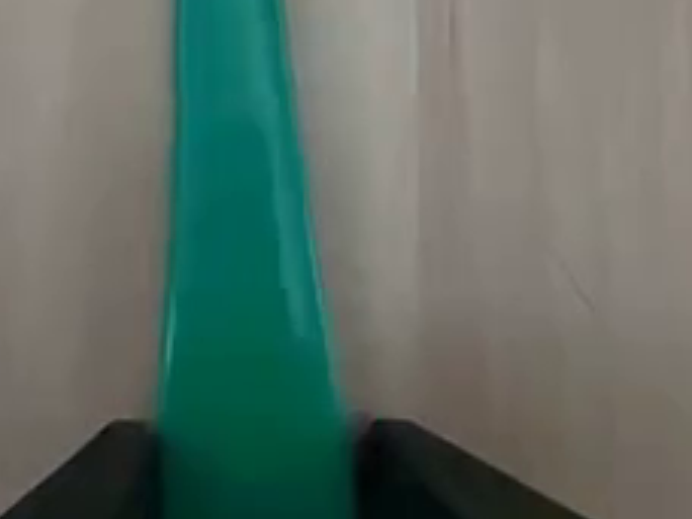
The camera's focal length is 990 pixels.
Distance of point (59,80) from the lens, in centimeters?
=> 10.1
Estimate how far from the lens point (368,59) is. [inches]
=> 4.2
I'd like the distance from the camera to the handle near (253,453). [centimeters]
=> 9.7
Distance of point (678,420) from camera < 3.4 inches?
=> no
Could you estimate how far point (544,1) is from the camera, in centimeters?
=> 10.8
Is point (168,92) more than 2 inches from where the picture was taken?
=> yes
